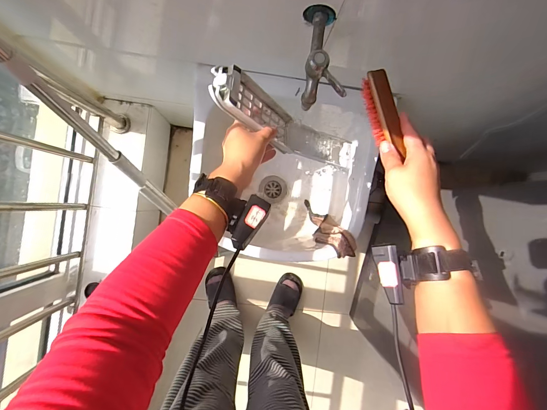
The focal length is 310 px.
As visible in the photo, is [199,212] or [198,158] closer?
[199,212]

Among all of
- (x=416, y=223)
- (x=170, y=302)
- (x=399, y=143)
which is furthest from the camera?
(x=399, y=143)

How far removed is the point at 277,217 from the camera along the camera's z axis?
3.211ft

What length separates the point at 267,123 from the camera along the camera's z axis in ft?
1.75

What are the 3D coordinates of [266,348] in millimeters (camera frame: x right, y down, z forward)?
(-24, 460, 982)

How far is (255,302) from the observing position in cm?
126.9

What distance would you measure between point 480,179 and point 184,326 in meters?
1.47

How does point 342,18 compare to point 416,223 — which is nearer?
point 416,223

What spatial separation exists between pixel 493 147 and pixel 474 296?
4.181 feet

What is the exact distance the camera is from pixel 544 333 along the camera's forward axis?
0.46 metres

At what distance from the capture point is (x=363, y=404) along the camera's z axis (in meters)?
1.32

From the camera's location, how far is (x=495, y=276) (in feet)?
1.96

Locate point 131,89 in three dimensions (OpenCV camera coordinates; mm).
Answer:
(-466, -380, 1005)

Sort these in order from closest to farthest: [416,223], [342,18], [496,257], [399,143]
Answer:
[416,223] → [399,143] → [496,257] → [342,18]

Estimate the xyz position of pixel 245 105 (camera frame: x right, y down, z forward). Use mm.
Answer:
(-44, -159, 488)

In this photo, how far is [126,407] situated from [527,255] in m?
0.65

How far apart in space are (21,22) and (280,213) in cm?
75.4

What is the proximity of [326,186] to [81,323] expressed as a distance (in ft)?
2.61

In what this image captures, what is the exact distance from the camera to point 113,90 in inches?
38.45

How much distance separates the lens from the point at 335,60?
97.8cm

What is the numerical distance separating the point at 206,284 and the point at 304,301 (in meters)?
0.41

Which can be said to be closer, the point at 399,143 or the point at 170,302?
the point at 170,302

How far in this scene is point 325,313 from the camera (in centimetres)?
129.7
